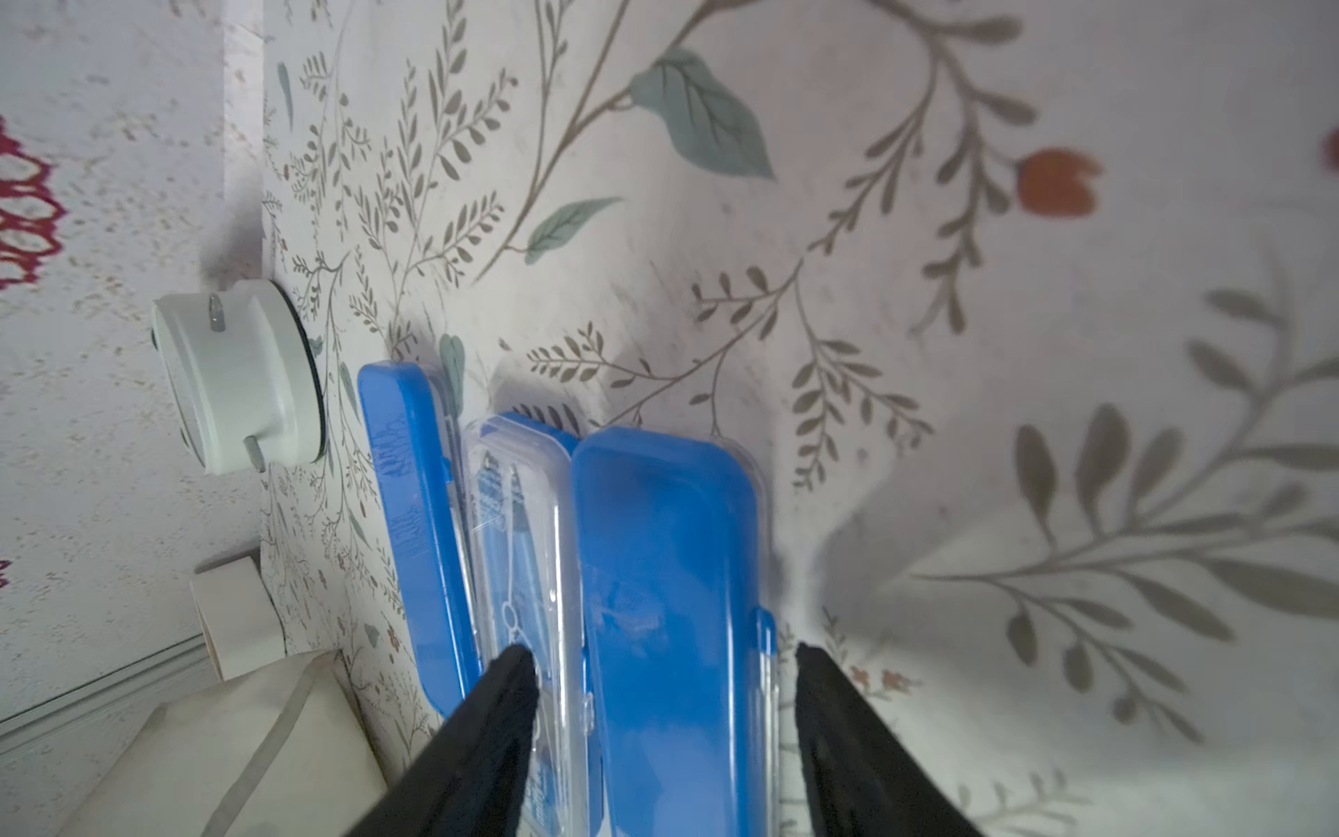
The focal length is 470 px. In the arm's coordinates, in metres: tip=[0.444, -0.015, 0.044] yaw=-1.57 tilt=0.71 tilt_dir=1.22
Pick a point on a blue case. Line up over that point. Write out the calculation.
Blue case: pixel (667, 536)
Where the gripper would land: (701, 645)
Offset right in the image ≈ -0.009 m
Offset up in the image ≈ 0.022 m
Image right, in the arm's axes = (cos(yaw), sin(yaw)) = (cos(-1.57), sin(-1.57)) = (0.001, -1.000)
Image up, in the arm's axes = (-sin(yaw), cos(yaw)) = (1.000, 0.001)
Move = offset right × image right + offset up × image up = -0.009 × (0.001, -1.000) + 0.022 × (1.000, 0.001) = (0.022, 0.009) m
Target = tip + move = (0.444, -0.015) + (0.022, 0.009) = (0.466, -0.006) m
Length of the move = √(0.022² + 0.009²) = 0.024 m
Lined up to begin with (within 0.02 m)? 0.024 ≥ 0.02, so no
